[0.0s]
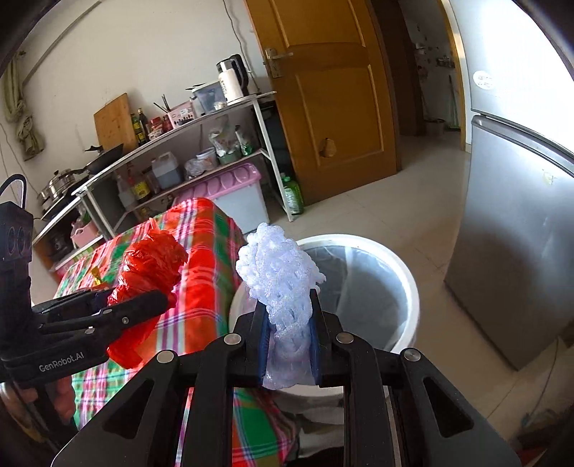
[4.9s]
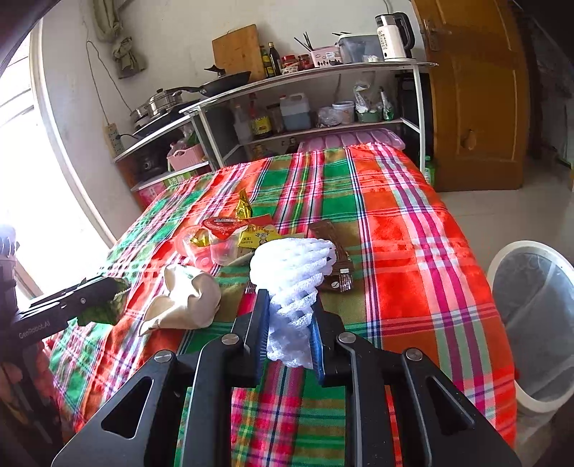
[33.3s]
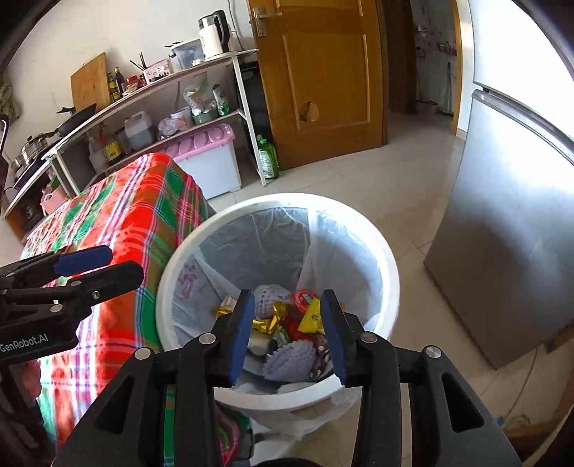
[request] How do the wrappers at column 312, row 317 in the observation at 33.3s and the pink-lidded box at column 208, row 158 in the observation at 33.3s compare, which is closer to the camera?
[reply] The wrappers.
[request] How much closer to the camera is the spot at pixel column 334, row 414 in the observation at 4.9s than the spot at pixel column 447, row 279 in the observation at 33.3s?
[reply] 0.441 meters.
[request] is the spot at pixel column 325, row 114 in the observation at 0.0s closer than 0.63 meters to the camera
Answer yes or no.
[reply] No.
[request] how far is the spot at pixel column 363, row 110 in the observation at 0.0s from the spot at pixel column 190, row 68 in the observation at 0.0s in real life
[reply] ~1.145 meters.
